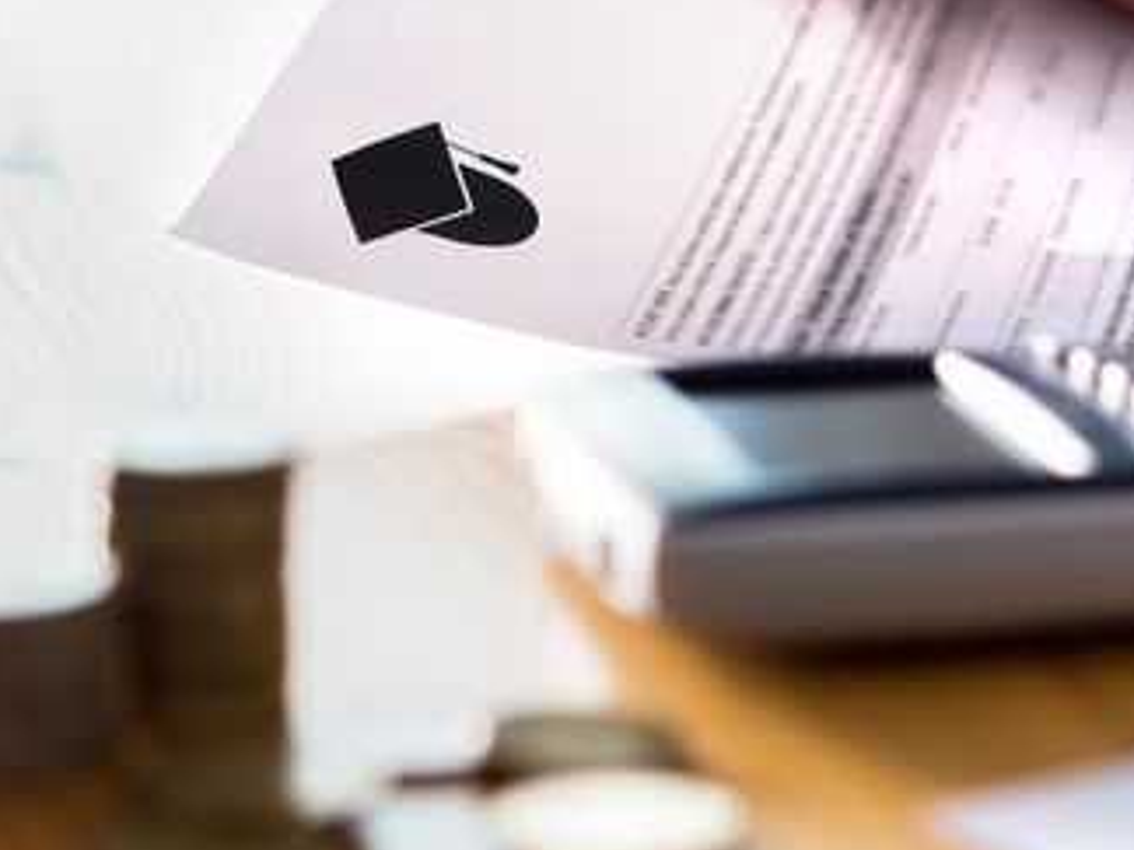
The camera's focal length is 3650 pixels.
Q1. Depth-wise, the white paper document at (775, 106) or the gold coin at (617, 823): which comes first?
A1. the gold coin

